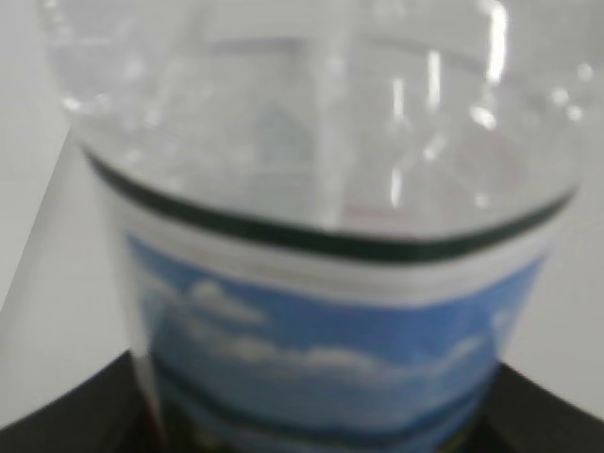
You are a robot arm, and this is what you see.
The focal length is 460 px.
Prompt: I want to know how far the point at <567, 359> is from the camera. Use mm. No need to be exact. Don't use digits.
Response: Three hundred twenty-six millimetres

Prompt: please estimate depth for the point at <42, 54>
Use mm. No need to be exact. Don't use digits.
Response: Three hundred ninety-five millimetres

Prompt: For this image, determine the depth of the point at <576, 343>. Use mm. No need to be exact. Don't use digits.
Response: Three hundred thirty millimetres

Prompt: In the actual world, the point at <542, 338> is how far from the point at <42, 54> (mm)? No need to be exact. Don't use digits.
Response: Four hundred fifty-seven millimetres

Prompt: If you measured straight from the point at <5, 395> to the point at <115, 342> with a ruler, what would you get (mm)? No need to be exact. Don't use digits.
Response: Eighty-six millimetres

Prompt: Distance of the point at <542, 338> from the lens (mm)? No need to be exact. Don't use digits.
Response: Three hundred thirty-eight millimetres

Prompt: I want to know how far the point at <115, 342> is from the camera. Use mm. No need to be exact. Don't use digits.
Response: Three hundred seventy millimetres

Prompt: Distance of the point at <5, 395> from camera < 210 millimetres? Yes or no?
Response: No

